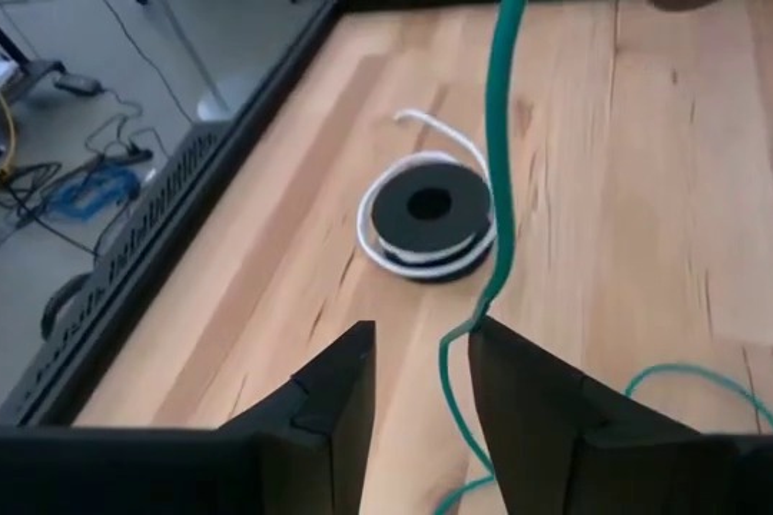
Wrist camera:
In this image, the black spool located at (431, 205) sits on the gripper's right.
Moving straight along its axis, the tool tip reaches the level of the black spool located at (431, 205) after 0.17 m.
